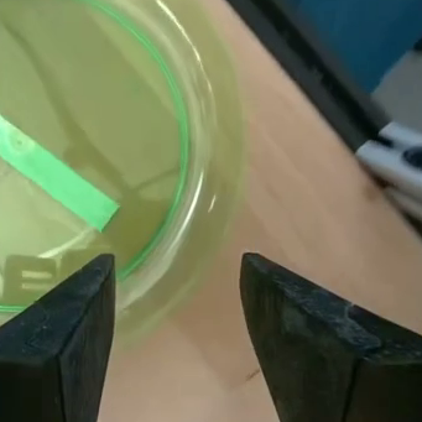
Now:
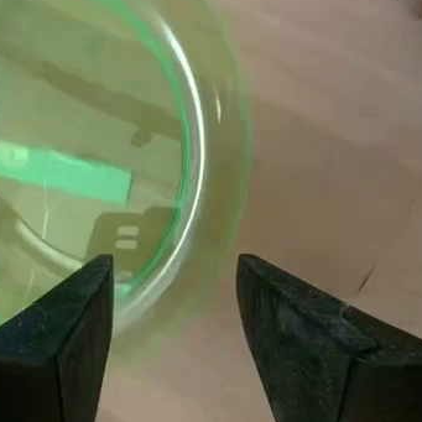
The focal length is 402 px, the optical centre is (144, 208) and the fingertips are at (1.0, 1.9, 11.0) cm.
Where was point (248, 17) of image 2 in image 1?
[259, 136]
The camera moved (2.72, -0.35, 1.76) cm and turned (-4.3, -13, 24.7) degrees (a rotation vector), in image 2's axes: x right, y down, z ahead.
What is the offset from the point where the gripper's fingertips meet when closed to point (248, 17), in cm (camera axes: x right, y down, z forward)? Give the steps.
Match in image 1: (259, 136)
Lens distortion: small
Corrected for the turn = (259, 136) rotated by (4.3, 13, -24.7) degrees = (313, 30)
Shift in x = 313 - 248 = 65 px
Pixels from centre = 313 - 144 = 169 px
Depth = (focal length × move right - pixels from centre × move ahead) / shift = (402 × 2.72 - 169 × 1.76) / 65 = (1093.44 - 297.44) / 65 = 796 / 65 = 12.2 cm
Right of the camera = (x - centre x) × depth / focal length = (248 - 144) × 12.2 / 402 = 3.2 cm
Down from the camera = (y - centre y) × depth / focal length = (17 - 208) × 12.2 / 402 = -5.8 cm
Offset = (right, down, depth) - fingertips = (3.2, -5.8, 12.2) - (1.0, 1.9, 11.0) = (2.2, -7.7, 1.2) cm
Between the fingers? no
